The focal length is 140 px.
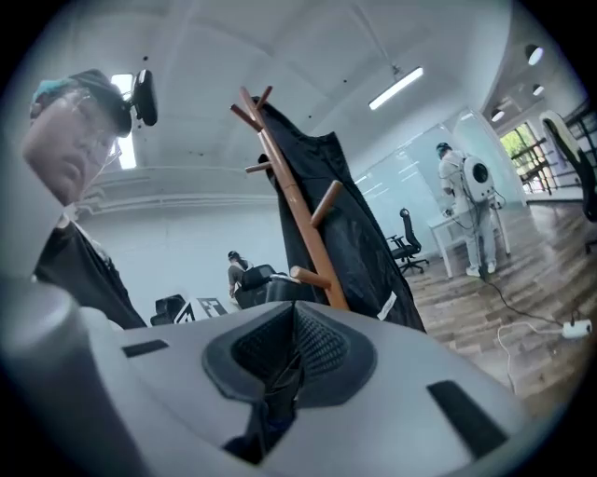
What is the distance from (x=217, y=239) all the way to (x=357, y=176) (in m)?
3.73

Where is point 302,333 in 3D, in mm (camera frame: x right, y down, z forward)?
(3, 72, 91)

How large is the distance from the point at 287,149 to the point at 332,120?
3.42m

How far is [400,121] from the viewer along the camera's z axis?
237.7 cm

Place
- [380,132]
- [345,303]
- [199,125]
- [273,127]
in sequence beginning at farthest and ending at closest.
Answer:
1. [380,132]
2. [199,125]
3. [273,127]
4. [345,303]

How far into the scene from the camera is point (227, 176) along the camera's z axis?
2.94 m

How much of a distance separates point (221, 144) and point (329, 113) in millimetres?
2425

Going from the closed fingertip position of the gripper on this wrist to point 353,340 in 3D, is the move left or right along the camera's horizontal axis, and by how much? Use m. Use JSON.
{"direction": "right", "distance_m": 0.034}

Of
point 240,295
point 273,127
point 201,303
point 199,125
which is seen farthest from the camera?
point 199,125

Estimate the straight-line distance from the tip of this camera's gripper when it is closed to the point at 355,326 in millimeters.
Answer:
55

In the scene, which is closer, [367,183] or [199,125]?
[199,125]

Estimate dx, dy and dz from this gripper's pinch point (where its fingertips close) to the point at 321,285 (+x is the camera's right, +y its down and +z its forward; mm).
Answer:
(47, 34, 124)

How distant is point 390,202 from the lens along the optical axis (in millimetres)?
2951

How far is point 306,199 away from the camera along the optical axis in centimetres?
30.2

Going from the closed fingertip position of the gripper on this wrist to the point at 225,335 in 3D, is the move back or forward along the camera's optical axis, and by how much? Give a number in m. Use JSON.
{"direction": "back", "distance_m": 0.051}

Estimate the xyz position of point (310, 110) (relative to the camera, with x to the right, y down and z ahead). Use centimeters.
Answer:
(25.5, -261.4, 238.7)

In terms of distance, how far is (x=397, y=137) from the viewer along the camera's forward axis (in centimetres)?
252.4

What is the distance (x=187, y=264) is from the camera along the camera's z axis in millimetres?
2192

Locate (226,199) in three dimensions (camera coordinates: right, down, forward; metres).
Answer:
(-1.587, -0.774, 2.881)

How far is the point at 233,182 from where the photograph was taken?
3188 millimetres

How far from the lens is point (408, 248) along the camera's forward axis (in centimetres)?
215.6

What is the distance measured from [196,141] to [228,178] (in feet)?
3.56

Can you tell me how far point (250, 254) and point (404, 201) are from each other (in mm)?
3719

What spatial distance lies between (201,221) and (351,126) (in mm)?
4182

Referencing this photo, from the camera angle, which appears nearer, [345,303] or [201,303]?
[201,303]

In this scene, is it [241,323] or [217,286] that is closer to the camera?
[241,323]

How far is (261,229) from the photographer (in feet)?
11.53
